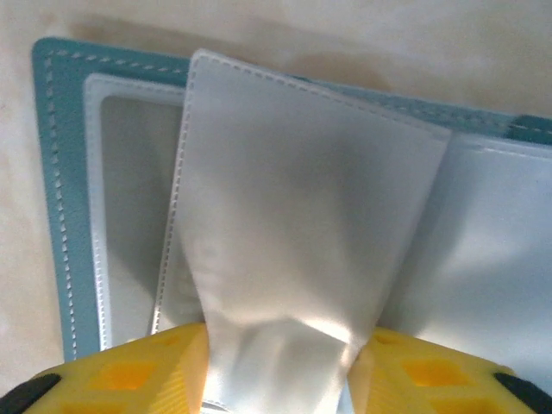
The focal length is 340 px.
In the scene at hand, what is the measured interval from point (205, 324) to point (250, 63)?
64 millimetres

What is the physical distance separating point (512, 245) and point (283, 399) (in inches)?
2.73

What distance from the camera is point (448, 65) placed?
0.237 ft

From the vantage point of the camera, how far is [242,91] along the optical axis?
7.1cm

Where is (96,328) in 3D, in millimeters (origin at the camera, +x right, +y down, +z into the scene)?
(-53, 35, 100)

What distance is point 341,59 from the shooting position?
0.074 meters

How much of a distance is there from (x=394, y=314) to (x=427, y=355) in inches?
0.63

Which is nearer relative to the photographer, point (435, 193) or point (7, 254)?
point (435, 193)

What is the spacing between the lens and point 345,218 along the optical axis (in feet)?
0.252

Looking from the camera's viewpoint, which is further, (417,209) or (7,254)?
(7,254)

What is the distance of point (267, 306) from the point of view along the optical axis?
0.268ft

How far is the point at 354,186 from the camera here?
74 millimetres

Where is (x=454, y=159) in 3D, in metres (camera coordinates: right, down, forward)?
(0.039, -0.011, 0.073)

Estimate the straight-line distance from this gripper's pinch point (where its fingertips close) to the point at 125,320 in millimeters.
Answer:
45

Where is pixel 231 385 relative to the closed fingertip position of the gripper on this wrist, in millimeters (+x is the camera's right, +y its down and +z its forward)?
(-13, 12, -2)

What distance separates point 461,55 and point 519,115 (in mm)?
18

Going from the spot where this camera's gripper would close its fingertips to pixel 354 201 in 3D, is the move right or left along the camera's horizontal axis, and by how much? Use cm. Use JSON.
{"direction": "right", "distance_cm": 1.7}

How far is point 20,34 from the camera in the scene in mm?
79

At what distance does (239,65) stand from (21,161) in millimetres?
64

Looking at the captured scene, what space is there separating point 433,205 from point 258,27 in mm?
56

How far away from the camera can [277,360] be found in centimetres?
8.6

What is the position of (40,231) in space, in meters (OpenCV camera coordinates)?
(-0.066, 0.006, 0.094)

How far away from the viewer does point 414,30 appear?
0.071 meters

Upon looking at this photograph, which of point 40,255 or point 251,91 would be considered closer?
point 251,91
